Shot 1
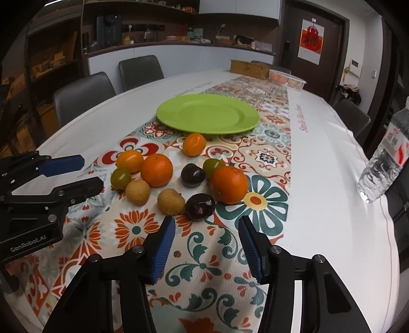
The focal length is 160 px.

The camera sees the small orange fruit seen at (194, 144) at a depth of 8in.
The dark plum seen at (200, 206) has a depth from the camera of 6in.
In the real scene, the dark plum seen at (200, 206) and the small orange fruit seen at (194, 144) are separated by 4in, point to point.
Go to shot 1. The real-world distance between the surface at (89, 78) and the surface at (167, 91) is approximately 24in.
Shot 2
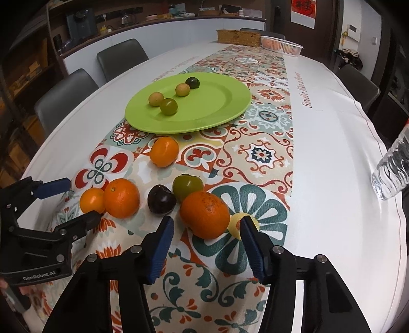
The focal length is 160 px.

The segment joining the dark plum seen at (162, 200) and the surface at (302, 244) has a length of 5in.
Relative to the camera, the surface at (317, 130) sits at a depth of 8in.
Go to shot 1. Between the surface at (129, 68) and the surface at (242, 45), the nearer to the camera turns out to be the surface at (129, 68).
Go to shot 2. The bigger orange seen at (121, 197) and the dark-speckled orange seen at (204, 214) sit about 3in from each other.
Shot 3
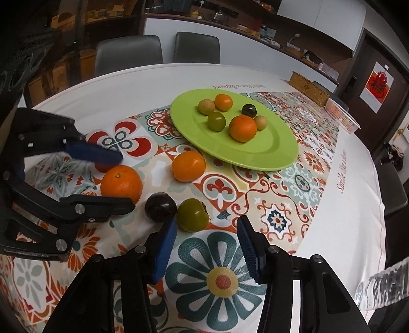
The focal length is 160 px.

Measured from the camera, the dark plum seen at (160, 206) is 5in away.
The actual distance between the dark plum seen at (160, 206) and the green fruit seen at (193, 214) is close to 1in.
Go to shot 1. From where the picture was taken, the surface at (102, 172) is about 8in away.
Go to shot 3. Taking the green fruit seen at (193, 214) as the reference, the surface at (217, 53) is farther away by 31in.
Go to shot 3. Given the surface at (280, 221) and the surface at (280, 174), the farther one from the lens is the surface at (280, 174).
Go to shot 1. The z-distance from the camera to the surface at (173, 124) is 10in.
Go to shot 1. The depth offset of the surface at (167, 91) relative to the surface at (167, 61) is -27in.
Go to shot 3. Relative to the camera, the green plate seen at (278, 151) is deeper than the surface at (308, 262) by 6in.
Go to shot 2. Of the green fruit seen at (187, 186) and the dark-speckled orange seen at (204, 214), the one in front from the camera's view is the dark-speckled orange.
